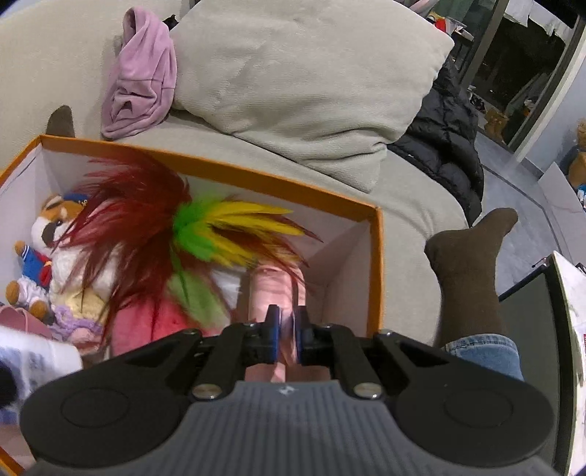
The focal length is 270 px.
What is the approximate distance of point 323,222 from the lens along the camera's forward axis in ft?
0.579

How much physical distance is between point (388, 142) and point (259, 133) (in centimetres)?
17.7

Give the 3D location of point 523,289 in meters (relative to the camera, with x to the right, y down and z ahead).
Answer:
(0.603, 0.100, 0.512)

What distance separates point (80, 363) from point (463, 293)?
0.365m

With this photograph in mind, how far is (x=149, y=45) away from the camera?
0.257m

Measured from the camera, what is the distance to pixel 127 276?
143 millimetres

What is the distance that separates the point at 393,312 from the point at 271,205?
0.173 meters

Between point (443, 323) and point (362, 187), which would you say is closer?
point (443, 323)

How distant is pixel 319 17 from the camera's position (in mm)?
284

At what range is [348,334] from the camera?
0.091m

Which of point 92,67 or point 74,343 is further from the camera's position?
point 92,67

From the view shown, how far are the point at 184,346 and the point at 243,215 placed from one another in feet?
0.334

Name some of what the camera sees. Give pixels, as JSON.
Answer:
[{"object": "pink bottle", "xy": [273, 293]}]

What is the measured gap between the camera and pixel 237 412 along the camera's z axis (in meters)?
0.048

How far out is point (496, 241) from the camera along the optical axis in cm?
31.7

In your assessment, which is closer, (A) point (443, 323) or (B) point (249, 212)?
(B) point (249, 212)

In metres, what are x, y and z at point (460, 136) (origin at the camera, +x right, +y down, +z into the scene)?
(0.315, -0.212, 0.404)

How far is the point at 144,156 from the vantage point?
15.2cm
